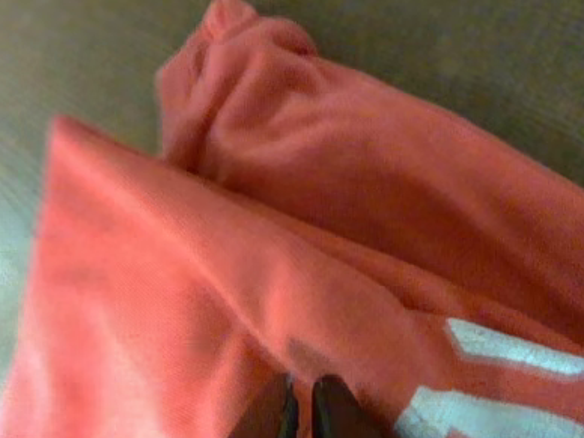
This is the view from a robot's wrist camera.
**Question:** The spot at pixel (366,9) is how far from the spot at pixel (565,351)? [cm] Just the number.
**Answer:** 10.6

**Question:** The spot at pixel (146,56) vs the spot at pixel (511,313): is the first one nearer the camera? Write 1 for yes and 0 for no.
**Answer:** 0

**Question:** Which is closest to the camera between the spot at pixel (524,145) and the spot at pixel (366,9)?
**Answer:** spot at pixel (524,145)

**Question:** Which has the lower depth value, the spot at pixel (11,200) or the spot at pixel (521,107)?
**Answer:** spot at pixel (521,107)

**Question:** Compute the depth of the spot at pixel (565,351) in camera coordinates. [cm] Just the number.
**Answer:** 9.7

